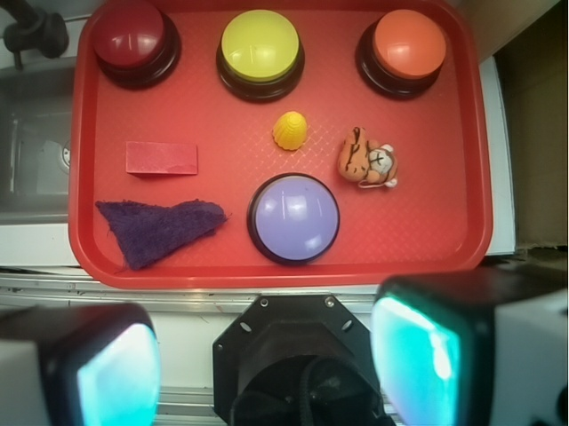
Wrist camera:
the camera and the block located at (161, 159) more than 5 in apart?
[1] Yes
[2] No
1
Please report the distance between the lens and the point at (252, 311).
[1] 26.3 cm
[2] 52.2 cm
1
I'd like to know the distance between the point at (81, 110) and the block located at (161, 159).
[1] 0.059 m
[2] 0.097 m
2
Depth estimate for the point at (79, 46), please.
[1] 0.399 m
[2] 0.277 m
2
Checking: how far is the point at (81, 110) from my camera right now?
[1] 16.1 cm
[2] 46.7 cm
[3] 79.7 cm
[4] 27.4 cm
4
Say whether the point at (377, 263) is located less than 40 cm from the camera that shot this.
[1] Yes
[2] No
1
